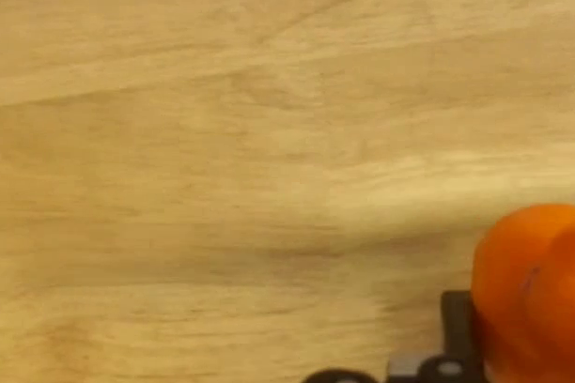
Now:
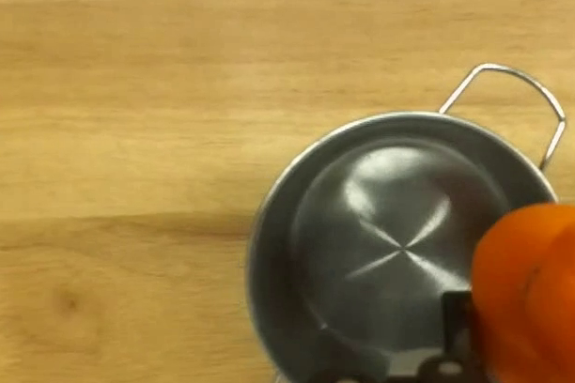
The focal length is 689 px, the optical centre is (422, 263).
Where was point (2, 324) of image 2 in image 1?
out of view
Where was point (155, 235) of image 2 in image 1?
hidden
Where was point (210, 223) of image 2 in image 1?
out of view
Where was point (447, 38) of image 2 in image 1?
out of view
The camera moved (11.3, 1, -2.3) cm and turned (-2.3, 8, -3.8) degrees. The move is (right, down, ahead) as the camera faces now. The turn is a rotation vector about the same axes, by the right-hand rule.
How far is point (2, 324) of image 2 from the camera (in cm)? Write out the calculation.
In image 1: out of view, so can't triangulate
Estimated depth ≈ 26.3 cm
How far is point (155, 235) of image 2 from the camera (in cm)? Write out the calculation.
In image 1: hidden, so can't triangulate
Estimated depth ≈ 26.1 cm
